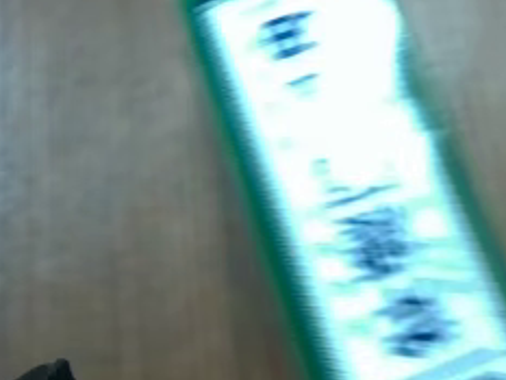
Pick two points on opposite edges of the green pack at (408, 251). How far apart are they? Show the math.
Actual size: about 2.9 cm
Endpoints: (284, 309), (481, 218)
Size in the image = sqrt((481 - 284)^2 + (309 - 218)^2) = 217 px
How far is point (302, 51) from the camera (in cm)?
10.4
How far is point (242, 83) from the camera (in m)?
0.102
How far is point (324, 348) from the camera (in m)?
0.090
